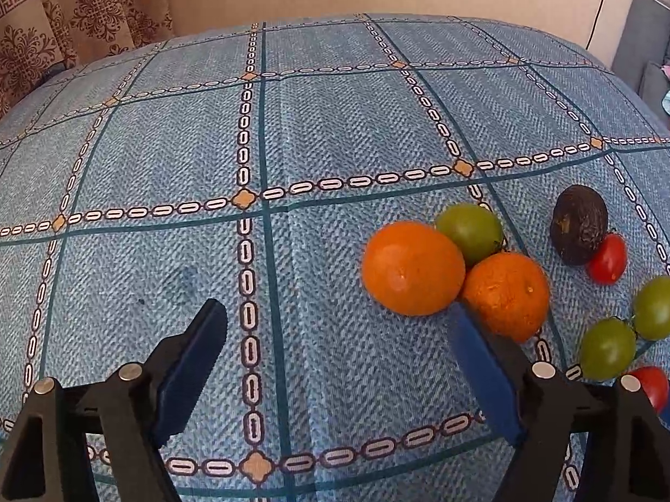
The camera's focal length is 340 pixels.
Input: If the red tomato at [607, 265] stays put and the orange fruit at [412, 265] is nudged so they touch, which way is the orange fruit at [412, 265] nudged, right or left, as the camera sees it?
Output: right
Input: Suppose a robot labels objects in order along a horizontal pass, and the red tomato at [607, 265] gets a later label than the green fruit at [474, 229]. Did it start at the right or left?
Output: left
